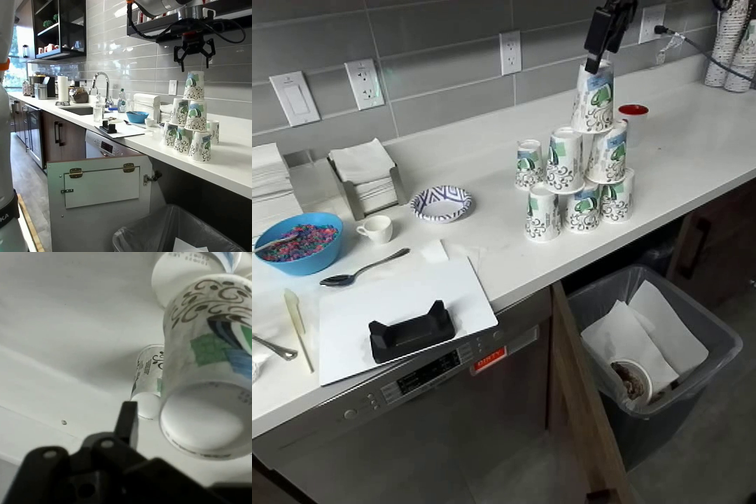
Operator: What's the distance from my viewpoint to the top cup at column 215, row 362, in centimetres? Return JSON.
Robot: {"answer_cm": 17.7}
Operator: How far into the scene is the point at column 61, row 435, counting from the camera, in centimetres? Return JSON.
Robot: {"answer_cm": 71.8}
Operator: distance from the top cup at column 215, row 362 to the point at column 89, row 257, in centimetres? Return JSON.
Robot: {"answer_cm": 36.2}
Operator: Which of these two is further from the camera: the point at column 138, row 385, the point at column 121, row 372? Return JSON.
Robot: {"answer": "point at column 121, row 372"}
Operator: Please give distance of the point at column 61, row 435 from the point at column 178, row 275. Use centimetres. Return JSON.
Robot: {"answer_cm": 54.7}
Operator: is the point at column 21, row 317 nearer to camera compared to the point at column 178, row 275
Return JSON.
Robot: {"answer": false}
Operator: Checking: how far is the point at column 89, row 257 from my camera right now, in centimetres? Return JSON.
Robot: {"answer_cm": 48.0}
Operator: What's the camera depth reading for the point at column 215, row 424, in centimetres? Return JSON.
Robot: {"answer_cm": 19.3}
